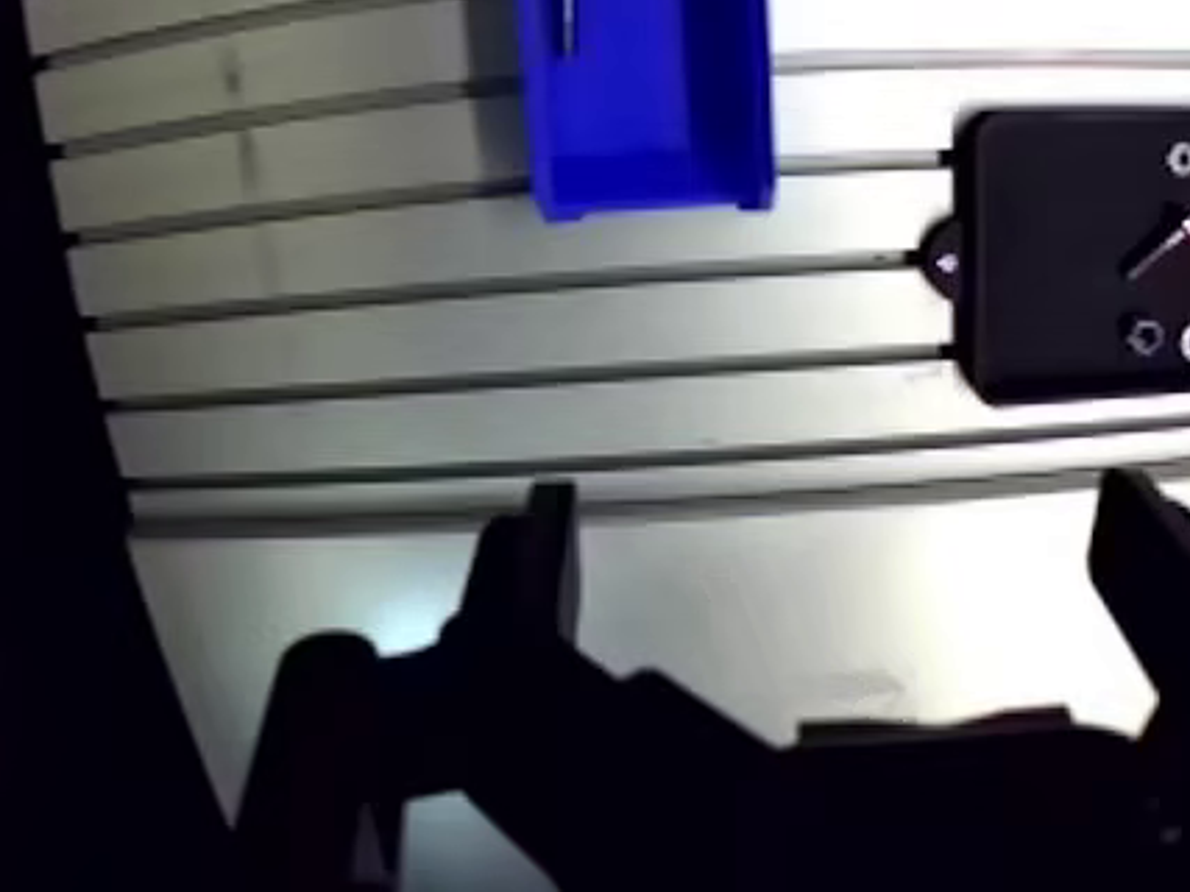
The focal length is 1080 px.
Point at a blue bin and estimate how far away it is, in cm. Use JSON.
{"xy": [650, 174], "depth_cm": 48.9}
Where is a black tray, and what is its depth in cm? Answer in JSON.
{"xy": [1029, 202], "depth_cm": 50.4}
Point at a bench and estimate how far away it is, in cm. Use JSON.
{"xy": [455, 319], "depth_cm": 53.9}
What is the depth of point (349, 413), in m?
0.558
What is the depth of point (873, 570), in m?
0.572
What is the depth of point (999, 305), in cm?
52.3
